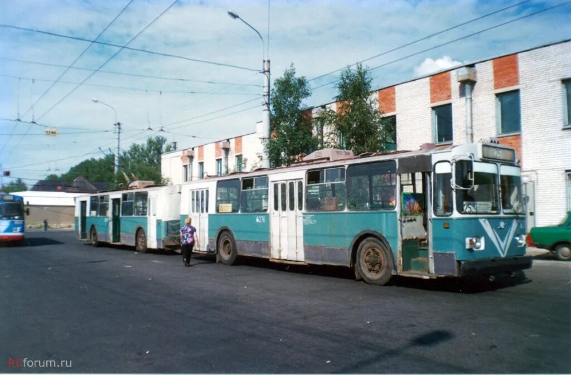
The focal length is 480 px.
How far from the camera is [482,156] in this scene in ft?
31.5

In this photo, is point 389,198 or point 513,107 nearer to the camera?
point 389,198

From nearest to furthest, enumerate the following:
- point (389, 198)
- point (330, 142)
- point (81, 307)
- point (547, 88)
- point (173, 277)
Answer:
point (81, 307) < point (389, 198) < point (173, 277) < point (547, 88) < point (330, 142)

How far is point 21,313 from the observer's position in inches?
326

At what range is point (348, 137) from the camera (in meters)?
20.6

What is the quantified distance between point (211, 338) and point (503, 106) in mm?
16811

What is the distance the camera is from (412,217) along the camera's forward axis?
34.8 feet

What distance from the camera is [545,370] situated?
4.99 m

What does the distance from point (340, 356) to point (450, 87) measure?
17419 mm

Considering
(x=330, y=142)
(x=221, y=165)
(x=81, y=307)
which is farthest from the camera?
(x=221, y=165)

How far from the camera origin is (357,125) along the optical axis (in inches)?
802

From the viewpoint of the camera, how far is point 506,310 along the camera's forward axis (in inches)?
312

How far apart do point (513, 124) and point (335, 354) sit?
634 inches

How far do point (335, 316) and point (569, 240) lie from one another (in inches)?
442

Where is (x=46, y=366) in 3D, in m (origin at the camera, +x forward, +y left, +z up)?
(5.41, 2.72, -2.04)

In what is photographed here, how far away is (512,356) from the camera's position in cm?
545

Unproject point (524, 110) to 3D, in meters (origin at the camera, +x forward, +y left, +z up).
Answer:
(18.09, -9.11, 2.93)

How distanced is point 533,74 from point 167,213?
15.5 meters

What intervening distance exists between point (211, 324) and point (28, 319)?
125 inches

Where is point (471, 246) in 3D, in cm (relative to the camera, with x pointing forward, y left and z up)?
(912, -357, -113)

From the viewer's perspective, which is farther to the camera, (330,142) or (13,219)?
(13,219)

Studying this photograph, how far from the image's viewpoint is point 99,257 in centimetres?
1936

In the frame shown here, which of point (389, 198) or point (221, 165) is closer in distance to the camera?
point (389, 198)
